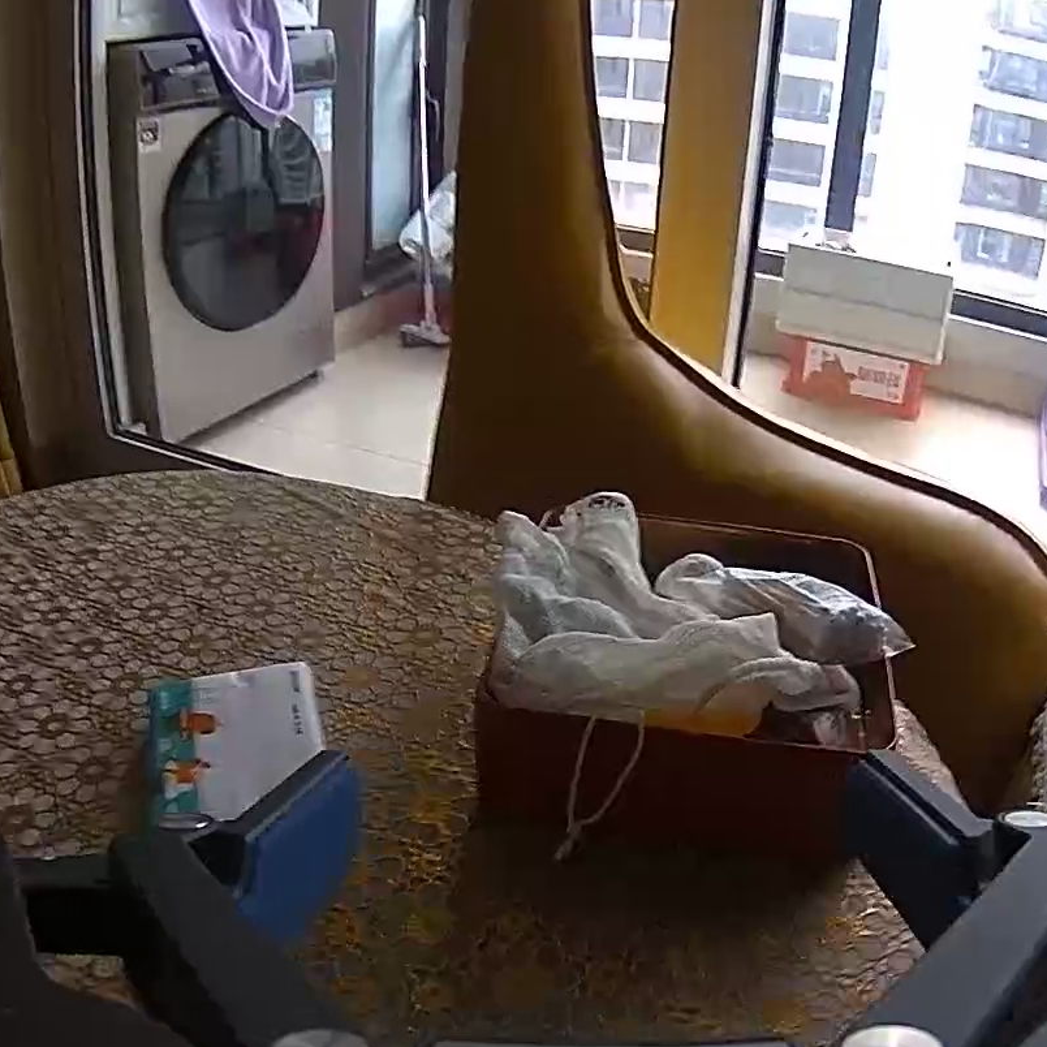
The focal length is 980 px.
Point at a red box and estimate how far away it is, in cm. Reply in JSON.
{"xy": [837, 374], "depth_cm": 231.0}
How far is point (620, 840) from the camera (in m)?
0.419
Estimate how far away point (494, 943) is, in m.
0.365
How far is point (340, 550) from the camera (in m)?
0.613
